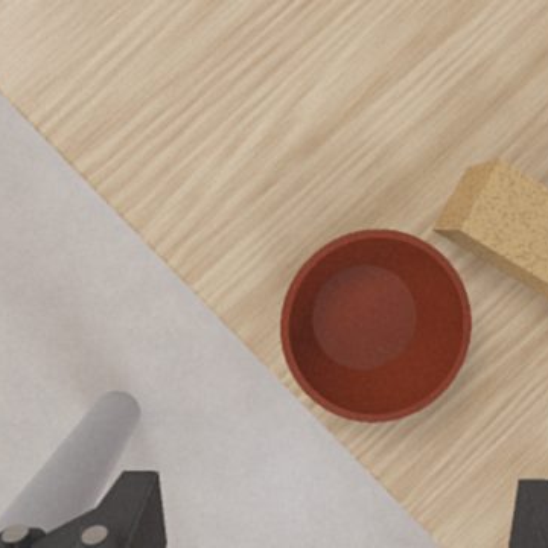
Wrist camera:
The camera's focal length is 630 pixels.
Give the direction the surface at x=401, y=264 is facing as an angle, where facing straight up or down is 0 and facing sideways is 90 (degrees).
About 59°
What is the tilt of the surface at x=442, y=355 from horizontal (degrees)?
About 68°
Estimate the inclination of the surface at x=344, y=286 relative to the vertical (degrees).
About 90°
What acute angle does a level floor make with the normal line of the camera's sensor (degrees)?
About 85°
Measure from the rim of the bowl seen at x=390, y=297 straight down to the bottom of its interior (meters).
About 0.032 m
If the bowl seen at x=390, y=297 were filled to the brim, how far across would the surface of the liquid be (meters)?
About 0.086 m
